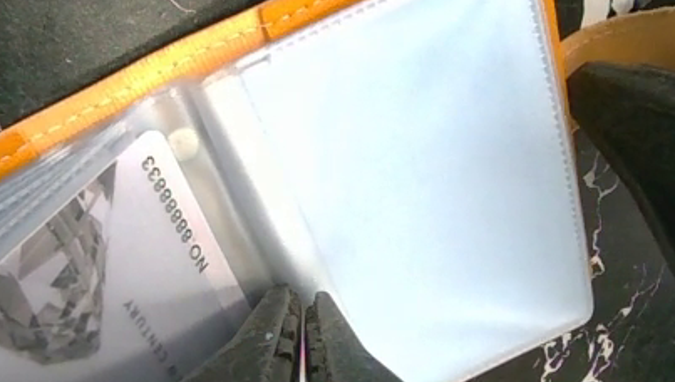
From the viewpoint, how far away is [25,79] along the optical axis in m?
0.112

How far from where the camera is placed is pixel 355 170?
137mm

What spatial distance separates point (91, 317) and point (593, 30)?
12.0 cm

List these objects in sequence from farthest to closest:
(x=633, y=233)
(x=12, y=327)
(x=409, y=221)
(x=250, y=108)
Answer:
(x=633, y=233)
(x=409, y=221)
(x=250, y=108)
(x=12, y=327)

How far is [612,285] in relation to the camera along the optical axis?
21.0 cm

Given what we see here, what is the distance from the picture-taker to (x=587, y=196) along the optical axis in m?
0.191

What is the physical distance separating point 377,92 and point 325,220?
0.026 metres

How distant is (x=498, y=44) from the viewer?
0.135 metres

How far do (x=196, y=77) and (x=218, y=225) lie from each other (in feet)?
0.088

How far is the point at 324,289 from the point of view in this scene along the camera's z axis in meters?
0.146

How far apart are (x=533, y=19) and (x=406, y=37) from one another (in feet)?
0.081

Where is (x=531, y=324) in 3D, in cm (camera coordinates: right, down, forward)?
(4.5, 3.1, 16.8)

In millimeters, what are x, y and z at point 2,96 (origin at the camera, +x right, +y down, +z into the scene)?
(-52, -15, 111)

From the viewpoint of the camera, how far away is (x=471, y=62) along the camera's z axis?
0.443ft

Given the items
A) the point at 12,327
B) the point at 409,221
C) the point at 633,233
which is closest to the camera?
the point at 12,327

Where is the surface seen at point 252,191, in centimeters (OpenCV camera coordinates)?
(-1.6, 0.0, 13.2)

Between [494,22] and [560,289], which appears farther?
[560,289]

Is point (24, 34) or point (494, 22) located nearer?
point (24, 34)

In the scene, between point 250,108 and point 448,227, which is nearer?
point 250,108

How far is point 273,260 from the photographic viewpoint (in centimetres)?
14.0

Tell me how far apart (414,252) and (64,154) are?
2.84 inches

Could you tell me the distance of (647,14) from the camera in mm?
157

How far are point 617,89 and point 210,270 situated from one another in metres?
0.087
